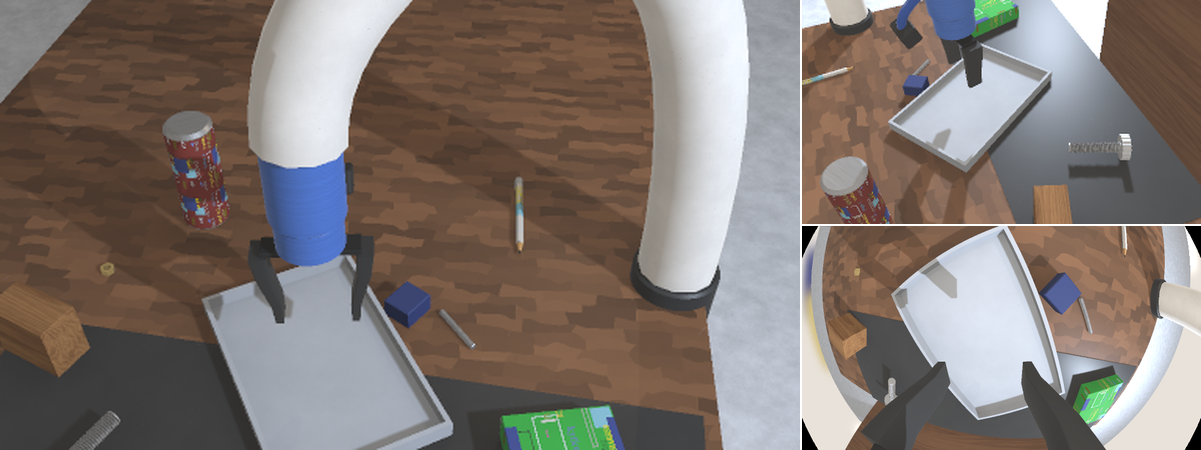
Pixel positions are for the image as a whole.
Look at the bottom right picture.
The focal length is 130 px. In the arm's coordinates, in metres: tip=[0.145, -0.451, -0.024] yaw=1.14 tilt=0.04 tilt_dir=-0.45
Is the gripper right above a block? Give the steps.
Block: pixel (1060, 292)
Going straight down, the gripper lands at: (989, 341)
Offset right in the picture ~ 0.079 m
Offset up in the picture ~ 0.063 m
Picture right, in the arm's axes = (cos(yaw), sin(yaw)) = (cos(1.14), sin(1.14)) = (0.418, 0.909)
Picture up, in the arm's axes = (-sin(yaw), cos(yaw)) = (-0.909, 0.418)
Move = offset right * picture right + offset up * picture up = 0.079 * (0.418, 0.909) + 0.063 * (-0.909, 0.418) = (-0.024, 0.098) m
Goal = tip + move = (0.145, -0.451) + (-0.024, 0.098) = (0.121, -0.353) m
Distance to move = sqrt((-0.024)**2 + 0.098**2) = 0.101 m
Lined up (within 0.02 m)? 0.101 >= 0.02, so no
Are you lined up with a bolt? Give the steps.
Bolt: pixel (891, 391)
Going straight down, the gripper lands at: (989, 341)
Offset right in the picture ~ -0.198 m
Offset up in the picture ~ -0.093 m
Picture right, in the arm's axes = (cos(yaw), sin(yaw)) = (cos(1.14), sin(1.14)) = (0.418, 0.909)
Picture up, in the arm's axes = (-sin(yaw), cos(yaw)) = (-0.909, 0.418)
Move = offset right * picture right + offset up * picture up = -0.198 * (0.418, 0.909) + (-0.093) * (-0.909, 0.418) = (0.002, -0.219) m
Goal = tip + move = (0.145, -0.451) + (0.002, -0.219) = (0.147, -0.670) m
Distance to move = sqrt(0.002**2 + (-0.219)**2) = 0.219 m
Lined up (within 0.02 m)? 0.219 >= 0.02, so no
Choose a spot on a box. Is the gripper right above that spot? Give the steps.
Box: pixel (1097, 398)
Going straight down, the gripper lands at: (989, 341)
Offset right in the picture ~ 0.192 m
Offset up in the picture ~ -0.110 m
Picture right, in the arm's axes = (cos(yaw), sin(yaw)) = (cos(1.14), sin(1.14)) = (0.418, 0.909)
Picture up, in the arm's axes = (-sin(yaw), cos(yaw)) = (-0.909, 0.418)
Move = offset right * picture right + offset up * picture up = 0.192 * (0.418, 0.909) + (-0.110) * (-0.909, 0.418) = (0.180, 0.129) m
Goal = tip + move = (0.145, -0.451) + (0.180, 0.129) = (0.325, -0.322) m
Distance to move = sqrt(0.180**2 + 0.129**2) = 0.221 m
Lined up (within 0.02 m)? 0.221 >= 0.02, so no
